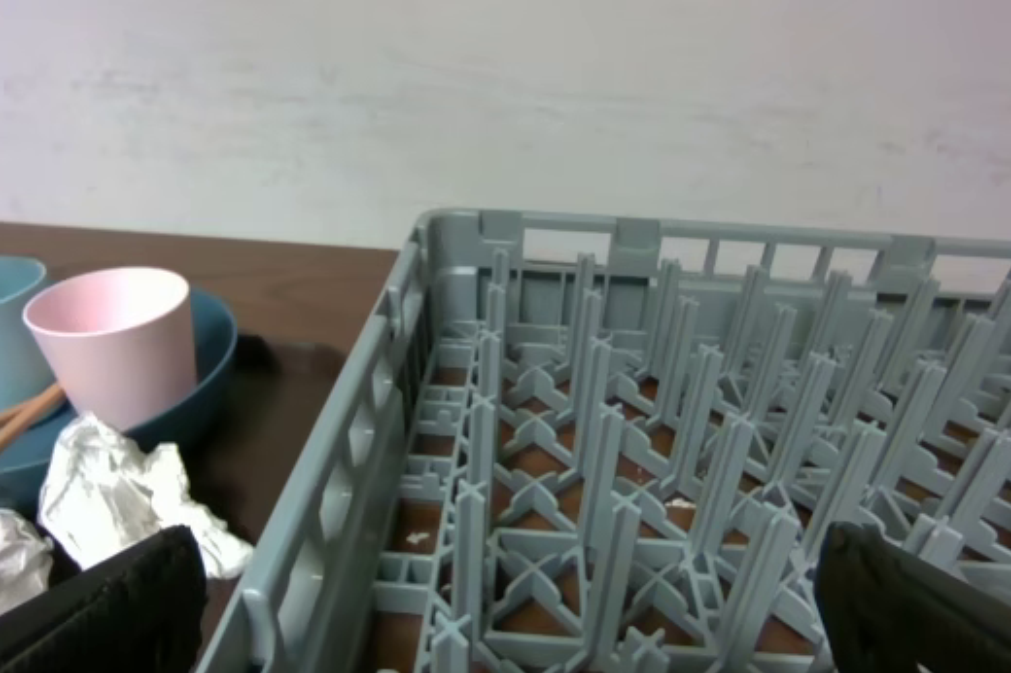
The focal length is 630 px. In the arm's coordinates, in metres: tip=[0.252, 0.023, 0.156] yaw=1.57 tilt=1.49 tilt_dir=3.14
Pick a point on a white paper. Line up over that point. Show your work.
White paper: pixel (115, 496)
Spot straight below the gripper: below the image
Error right in the image ≈ -0.164 m
Error up in the image ≈ 0.139 m
Image right, in the arm's axes = (cos(yaw), sin(yaw)) = (cos(1.57), sin(1.57)) = (0.001, 1.000)
Image up, in the arm's axes = (-sin(yaw), cos(yaw)) = (-1.000, 0.001)
Move = error right · image right + error up · image up = -0.164 · (0.001, 1.000) + 0.139 · (-1.000, 0.001) = (-0.139, -0.164) m
Target = tip + move = (0.252, 0.023) + (-0.139, -0.164) = (0.113, -0.141) m
Distance to move = √((-0.139)² + (-0.164)²) = 0.215 m
Already lined up (within 0.02 m)? 0.215 ≥ 0.02, so no
